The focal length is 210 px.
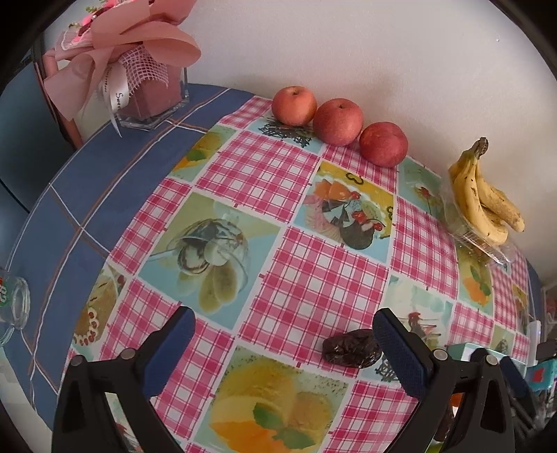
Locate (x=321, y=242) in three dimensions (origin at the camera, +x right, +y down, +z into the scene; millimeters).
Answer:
(42, -3, 224)

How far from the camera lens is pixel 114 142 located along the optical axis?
0.261 m

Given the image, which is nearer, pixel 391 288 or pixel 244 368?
pixel 244 368

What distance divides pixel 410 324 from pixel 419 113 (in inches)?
13.21

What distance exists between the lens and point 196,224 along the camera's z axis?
0.216m

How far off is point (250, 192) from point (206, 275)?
10.5 centimetres

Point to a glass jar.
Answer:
(16, 307)

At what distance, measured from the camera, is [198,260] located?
0.201 meters

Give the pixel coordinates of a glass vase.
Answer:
(139, 70)

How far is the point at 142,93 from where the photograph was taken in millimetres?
216

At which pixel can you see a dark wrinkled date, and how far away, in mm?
(350, 347), 161 mm

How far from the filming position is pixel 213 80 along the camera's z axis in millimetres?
348

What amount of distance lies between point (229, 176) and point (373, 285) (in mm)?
207

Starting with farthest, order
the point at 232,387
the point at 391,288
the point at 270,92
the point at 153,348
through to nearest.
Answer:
the point at 270,92 → the point at 391,288 → the point at 232,387 → the point at 153,348

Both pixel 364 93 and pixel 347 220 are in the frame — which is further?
pixel 364 93

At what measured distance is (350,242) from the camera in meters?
0.228

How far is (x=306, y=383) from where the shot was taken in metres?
0.165

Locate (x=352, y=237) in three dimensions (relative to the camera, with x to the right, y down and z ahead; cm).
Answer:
(7.9, -0.9, 23.1)

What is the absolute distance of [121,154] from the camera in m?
0.250

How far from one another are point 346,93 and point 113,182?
40.2 centimetres
